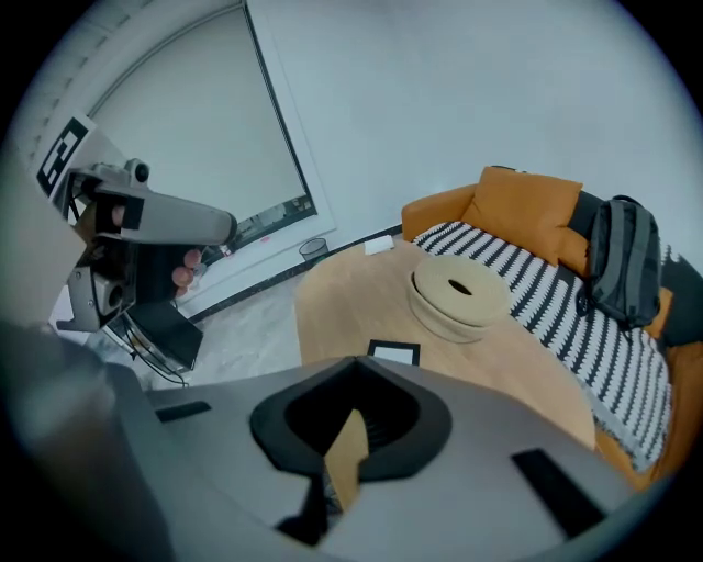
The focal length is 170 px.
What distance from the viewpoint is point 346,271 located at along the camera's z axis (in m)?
0.601

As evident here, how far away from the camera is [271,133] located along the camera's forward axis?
930 millimetres

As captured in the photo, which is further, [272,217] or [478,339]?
[272,217]

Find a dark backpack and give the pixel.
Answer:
[621, 257]

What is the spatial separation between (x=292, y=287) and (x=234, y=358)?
73.9cm

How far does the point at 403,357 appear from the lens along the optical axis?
32.1 centimetres

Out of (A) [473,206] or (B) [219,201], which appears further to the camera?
(B) [219,201]

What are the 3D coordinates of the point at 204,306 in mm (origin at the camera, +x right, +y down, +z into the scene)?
(-1526, 294, 1326)

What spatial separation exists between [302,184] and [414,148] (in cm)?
101.0

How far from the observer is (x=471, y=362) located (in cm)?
26.9

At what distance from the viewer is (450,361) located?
0.286 meters

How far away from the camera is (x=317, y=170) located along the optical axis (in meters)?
1.113

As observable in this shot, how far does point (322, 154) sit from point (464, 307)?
4.350 feet

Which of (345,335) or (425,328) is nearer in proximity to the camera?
(425,328)

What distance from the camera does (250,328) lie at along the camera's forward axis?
1.149 meters

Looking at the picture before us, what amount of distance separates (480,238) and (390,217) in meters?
0.951

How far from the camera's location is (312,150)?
1019 millimetres

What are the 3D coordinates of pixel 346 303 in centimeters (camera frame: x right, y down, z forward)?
(-2.6, 7.6, 48.6)
